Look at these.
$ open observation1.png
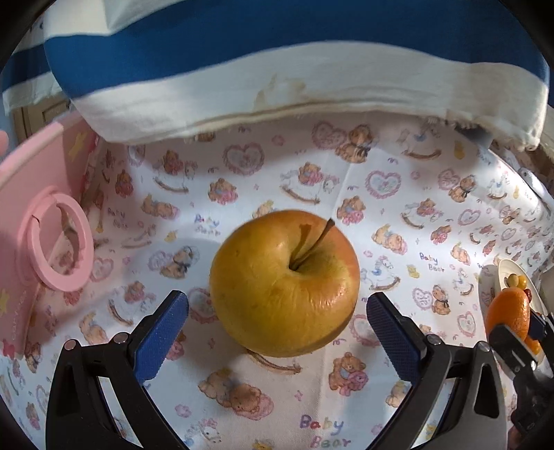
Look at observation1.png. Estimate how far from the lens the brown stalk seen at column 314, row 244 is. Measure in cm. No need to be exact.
11

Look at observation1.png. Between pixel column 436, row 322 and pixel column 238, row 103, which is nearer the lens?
pixel column 238, row 103

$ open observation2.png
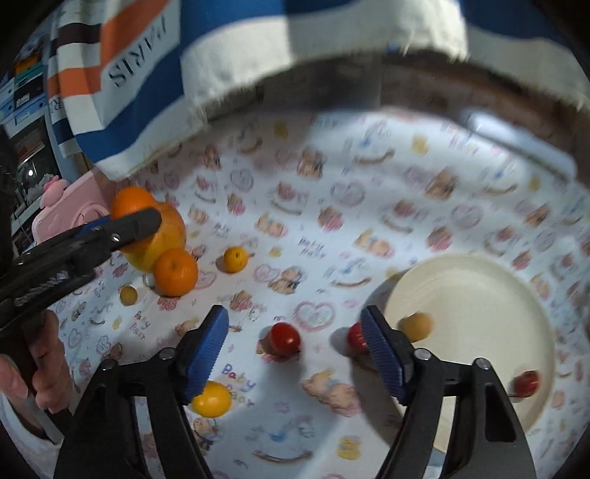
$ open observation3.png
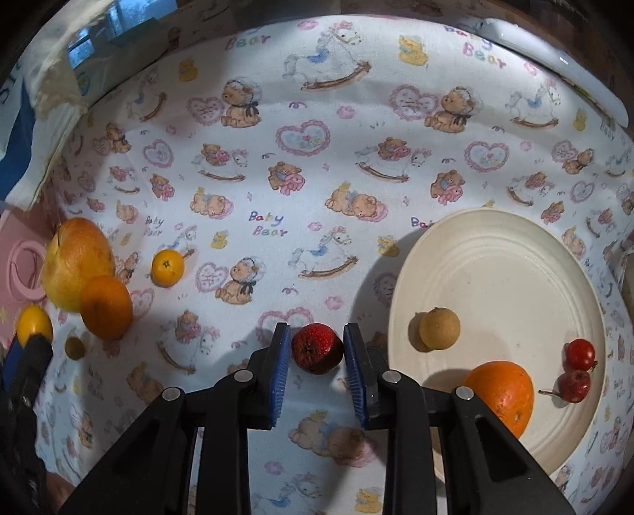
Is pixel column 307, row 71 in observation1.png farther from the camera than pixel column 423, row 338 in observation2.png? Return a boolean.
false

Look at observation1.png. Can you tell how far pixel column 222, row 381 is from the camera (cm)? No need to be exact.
11

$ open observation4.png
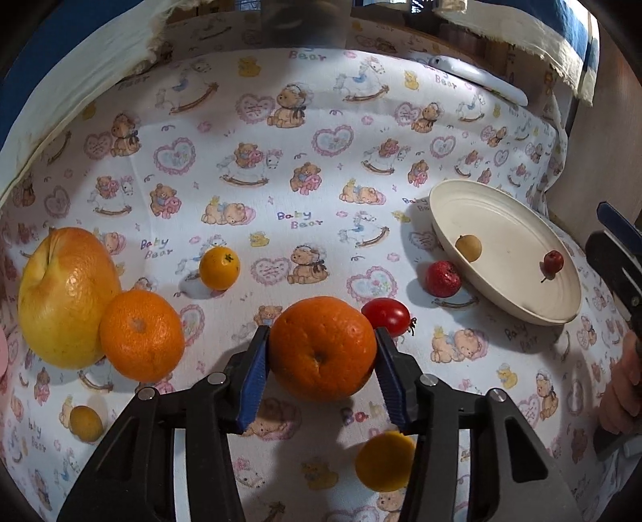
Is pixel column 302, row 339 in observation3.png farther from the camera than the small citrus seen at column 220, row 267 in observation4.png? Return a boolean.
false

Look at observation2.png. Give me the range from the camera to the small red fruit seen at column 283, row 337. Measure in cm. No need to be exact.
16

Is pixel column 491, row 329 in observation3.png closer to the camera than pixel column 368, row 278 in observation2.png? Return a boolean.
true

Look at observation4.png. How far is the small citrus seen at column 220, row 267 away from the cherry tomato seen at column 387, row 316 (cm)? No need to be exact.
10

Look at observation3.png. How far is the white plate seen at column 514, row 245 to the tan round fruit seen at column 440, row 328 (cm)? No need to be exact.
11

